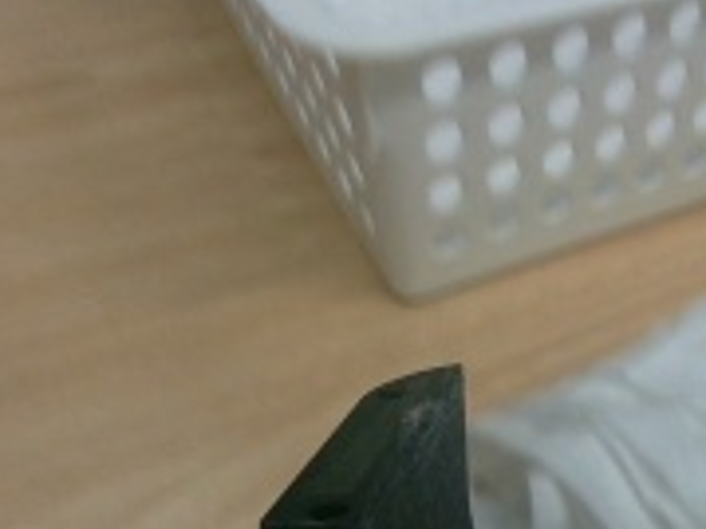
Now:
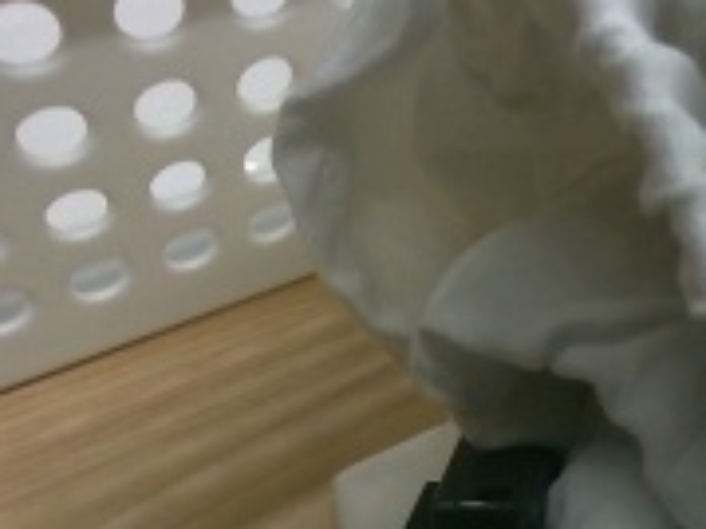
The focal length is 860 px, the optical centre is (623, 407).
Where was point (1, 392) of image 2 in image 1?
[430, 298]
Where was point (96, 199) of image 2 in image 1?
[514, 171]
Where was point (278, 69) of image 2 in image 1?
[627, 84]
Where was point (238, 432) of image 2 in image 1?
[572, 331]
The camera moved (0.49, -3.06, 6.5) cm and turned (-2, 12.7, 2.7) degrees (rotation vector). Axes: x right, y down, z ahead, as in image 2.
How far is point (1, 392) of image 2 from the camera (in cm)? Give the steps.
Match in image 1: (430, 298)
Lens distortion: too large to triangulate
Estimated depth: about 14.7 cm
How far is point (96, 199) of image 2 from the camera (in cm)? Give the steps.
Match in image 1: (514, 171)
Lens distortion: small
With the camera's turn undone = (514, 171) rotated by (2, -12.7, -2.7) degrees = (296, 134)
Parallax in x = 296 - 96 = 200 px
Pixels from centre = 296 - 623 = -327 px
Depth = (focal length * move right - pixels from centre * move ahead) / parallax = (860 * 0.49 - (-327) * 6.5) / 200 = (421.4 - (-2125.5)) / 200 = 2546.9 / 200 = 12.7 cm
